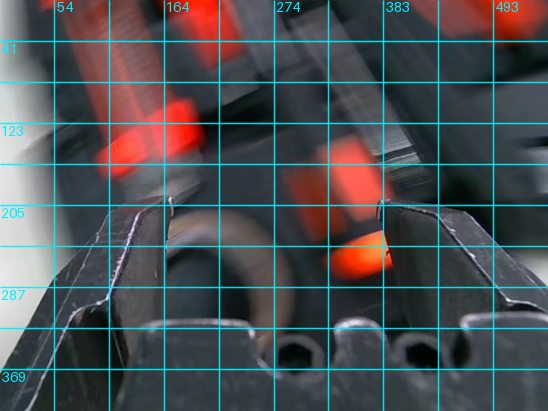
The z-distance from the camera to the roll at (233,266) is 13.6 cm.
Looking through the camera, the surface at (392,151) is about 15.5 cm away.
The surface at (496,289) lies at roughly 6.4 cm from the camera.
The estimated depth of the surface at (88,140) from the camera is 14.9 cm.
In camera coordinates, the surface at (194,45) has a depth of 17.1 cm.
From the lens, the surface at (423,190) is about 15.0 cm away.
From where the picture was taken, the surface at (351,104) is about 16.2 cm away.
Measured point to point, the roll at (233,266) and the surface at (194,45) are 9.3 cm apart.
